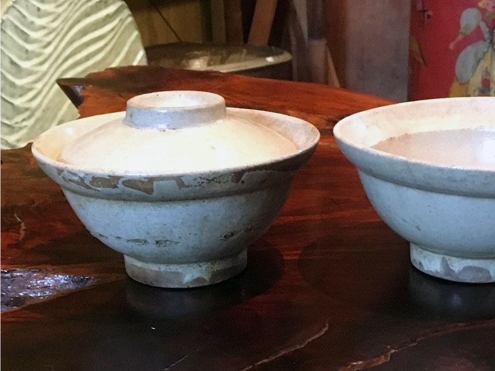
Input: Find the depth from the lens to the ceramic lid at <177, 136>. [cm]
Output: 49.4 cm
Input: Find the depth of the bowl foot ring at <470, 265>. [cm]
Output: 50.5 cm
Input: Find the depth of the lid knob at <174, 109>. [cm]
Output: 50.0 cm
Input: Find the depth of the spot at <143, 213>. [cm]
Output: 47.6 cm
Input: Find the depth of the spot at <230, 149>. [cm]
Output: 49.3 cm
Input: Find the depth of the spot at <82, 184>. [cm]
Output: 46.9 cm
